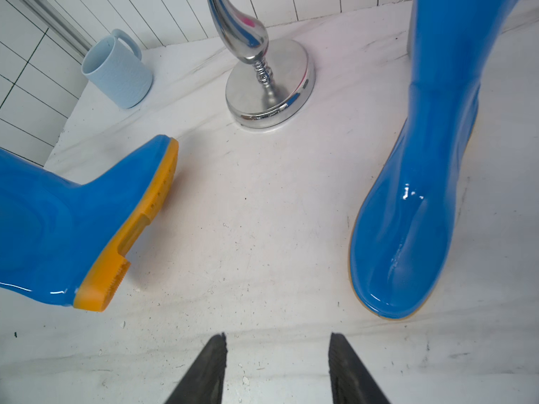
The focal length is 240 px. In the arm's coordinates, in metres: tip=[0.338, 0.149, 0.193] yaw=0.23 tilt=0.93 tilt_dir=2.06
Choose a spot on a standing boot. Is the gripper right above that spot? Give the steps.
Standing boot: at (421, 206)
Going straight down, the gripper lands at: (332, 336)
Gap right in the image ≈ 0.088 m
Gap up in the image ≈ 0.092 m
Image right, in the arm's axes = (cos(yaw), sin(yaw)) = (cos(0.23), sin(0.23)) = (0.974, 0.228)
Image up, in the arm's axes = (-sin(yaw), cos(yaw)) = (-0.228, 0.974)
Move = gap right · image right + gap up · image up = 0.088 · (0.974, 0.228) + 0.092 · (-0.228, 0.974) = (0.065, 0.110) m
New position = tip + move = (0.338, 0.149) + (0.065, 0.110) = (0.403, 0.259) m
Length of the move = √(0.065² + 0.110²) = 0.128 m
Lined up (within 0.02 m)? 0.128 ≥ 0.02, so no
